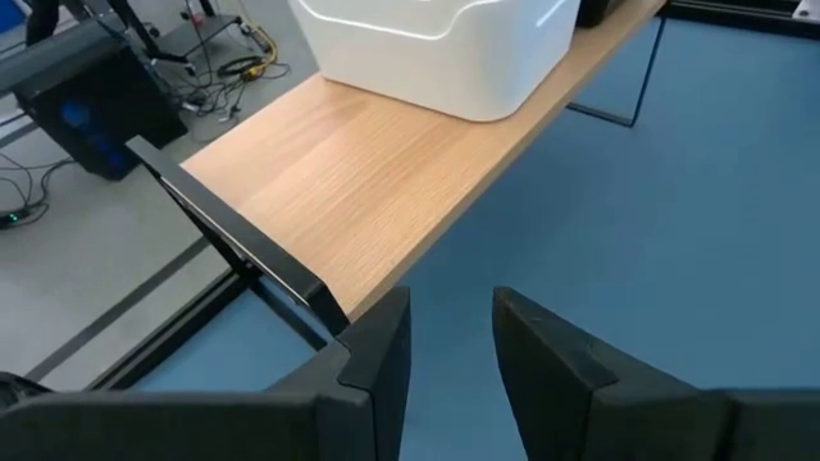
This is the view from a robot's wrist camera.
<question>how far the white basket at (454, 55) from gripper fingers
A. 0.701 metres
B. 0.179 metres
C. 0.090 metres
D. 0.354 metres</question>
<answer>B</answer>
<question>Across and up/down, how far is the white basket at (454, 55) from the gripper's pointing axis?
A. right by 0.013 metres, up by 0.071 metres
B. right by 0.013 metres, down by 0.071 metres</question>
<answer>A</answer>
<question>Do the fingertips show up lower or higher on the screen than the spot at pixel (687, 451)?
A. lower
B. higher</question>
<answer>B</answer>
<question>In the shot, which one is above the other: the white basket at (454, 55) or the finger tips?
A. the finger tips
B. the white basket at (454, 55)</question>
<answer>B</answer>
